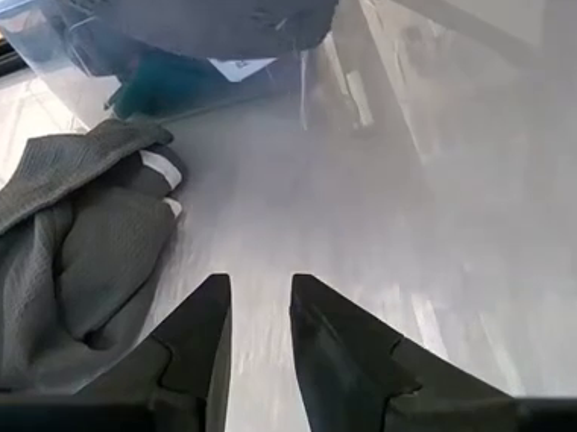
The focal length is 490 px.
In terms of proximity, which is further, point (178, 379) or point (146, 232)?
point (146, 232)

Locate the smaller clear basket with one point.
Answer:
(58, 49)

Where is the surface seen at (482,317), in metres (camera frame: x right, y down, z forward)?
(0.092, 0.049, 0.253)

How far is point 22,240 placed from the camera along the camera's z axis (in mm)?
290

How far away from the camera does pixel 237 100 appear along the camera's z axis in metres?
0.407

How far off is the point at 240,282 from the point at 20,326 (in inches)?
5.15

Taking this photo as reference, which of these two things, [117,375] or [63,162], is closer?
[117,375]

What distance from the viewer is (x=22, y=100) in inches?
20.35

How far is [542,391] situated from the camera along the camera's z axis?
22.8 centimetres

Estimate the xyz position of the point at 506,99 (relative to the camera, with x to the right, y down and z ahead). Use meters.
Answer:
(0.137, -0.075, 0.335)

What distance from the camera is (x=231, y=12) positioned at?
0.917ft

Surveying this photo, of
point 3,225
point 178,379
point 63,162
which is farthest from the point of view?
point 63,162

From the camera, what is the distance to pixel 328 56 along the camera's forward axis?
1.352 ft

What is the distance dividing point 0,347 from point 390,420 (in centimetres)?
28.0

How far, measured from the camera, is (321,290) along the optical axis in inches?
3.87

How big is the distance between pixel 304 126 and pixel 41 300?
0.709 feet

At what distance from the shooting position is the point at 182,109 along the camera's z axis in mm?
411

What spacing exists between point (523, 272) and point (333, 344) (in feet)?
0.705
